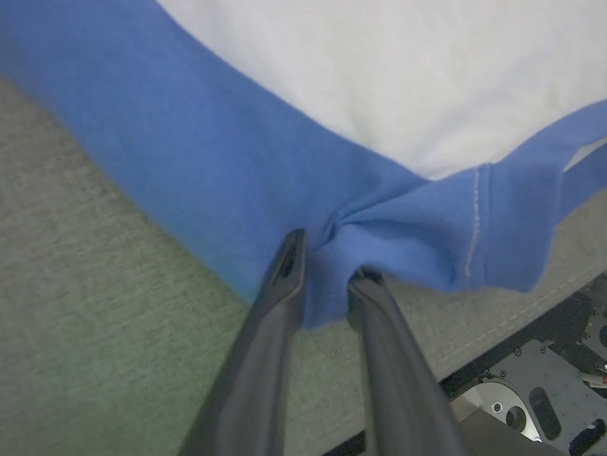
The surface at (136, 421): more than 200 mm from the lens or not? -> No.
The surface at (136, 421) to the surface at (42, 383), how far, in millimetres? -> 30
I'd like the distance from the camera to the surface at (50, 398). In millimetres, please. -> 92
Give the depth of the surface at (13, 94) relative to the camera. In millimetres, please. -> 88
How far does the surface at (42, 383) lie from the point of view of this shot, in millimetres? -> 92
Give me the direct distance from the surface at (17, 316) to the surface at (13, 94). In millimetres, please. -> 65
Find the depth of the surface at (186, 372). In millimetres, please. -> 99
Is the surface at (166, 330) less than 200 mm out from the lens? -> Yes.
